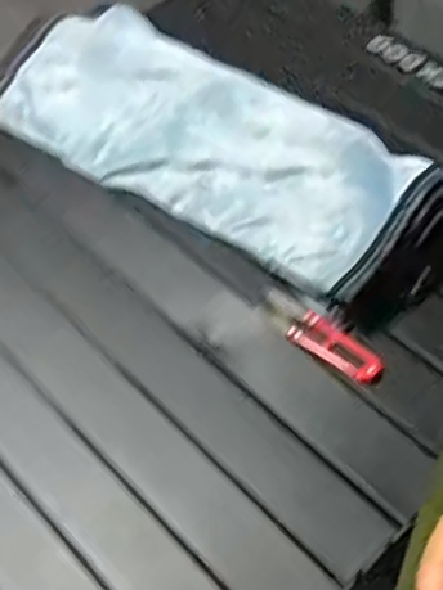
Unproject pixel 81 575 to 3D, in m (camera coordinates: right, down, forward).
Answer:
(-0.096, 0.193, 0.500)

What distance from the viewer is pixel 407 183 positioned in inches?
23.55

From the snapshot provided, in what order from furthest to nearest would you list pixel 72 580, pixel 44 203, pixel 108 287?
pixel 44 203 → pixel 108 287 → pixel 72 580

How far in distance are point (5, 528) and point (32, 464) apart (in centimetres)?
5.2

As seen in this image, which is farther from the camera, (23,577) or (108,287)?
(108,287)

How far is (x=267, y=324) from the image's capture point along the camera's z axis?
2.033 ft

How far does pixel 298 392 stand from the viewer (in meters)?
0.575

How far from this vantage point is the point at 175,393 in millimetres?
583

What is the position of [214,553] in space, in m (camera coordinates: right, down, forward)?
(-0.005, 0.177, 0.498)

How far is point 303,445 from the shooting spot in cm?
55.2

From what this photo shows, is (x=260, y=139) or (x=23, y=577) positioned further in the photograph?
(x=260, y=139)

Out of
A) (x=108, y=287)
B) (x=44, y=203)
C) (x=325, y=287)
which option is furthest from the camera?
(x=44, y=203)

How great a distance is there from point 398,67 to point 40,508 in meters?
0.558

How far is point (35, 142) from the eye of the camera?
0.755 m

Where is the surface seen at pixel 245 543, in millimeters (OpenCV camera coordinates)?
(16, 172, 503)

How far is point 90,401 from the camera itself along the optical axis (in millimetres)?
582

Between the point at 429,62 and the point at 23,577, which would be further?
the point at 429,62

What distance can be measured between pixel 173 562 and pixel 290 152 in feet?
1.228

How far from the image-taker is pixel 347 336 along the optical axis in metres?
0.593

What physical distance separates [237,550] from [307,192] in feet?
1.027

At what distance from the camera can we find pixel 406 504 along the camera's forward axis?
20.12 inches

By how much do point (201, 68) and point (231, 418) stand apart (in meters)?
0.366

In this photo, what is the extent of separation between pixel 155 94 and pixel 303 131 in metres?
0.161
